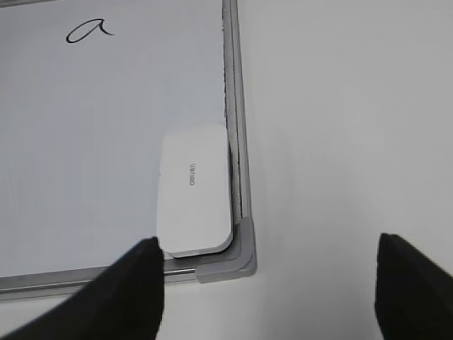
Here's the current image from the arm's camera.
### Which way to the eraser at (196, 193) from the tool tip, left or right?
left

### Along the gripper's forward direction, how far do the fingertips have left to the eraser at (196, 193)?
approximately 22.0 centimeters

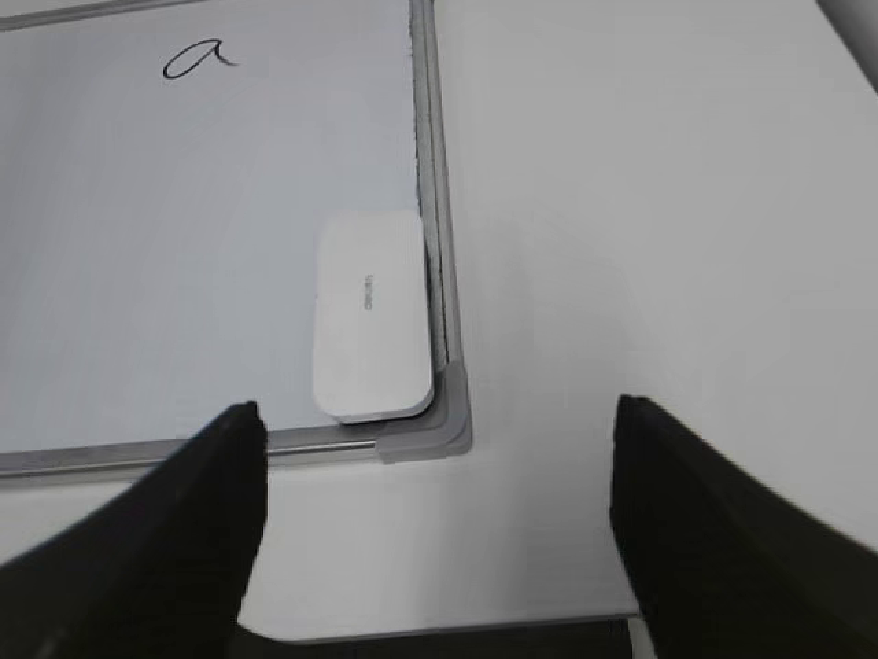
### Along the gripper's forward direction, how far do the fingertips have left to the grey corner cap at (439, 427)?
approximately 18.9 centimeters

